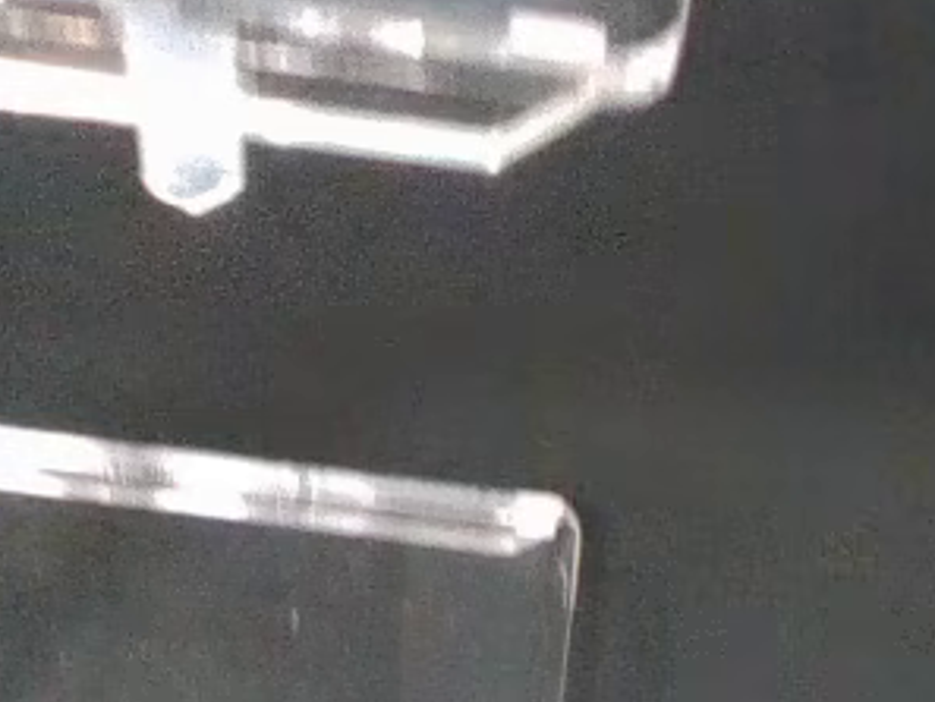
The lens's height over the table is 279mm.
